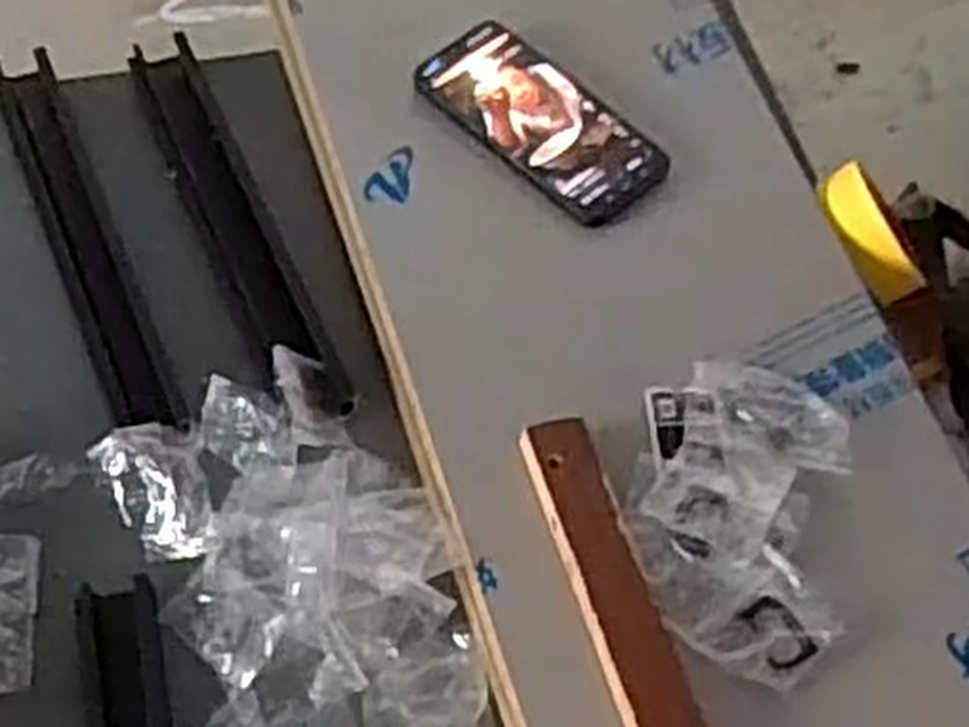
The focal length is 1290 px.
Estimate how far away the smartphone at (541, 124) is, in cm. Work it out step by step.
Edge pixels: (443, 46), (638, 203)
Physical size parallel to the image plane ≈ 15.4 cm
Apparent size = √((638 − 443)² + (203 − 46)²) = 250 px
Depth = focal length × physical size ÷ apparent size = 1290 × 15.4 ÷ 250 = 79.5 cm
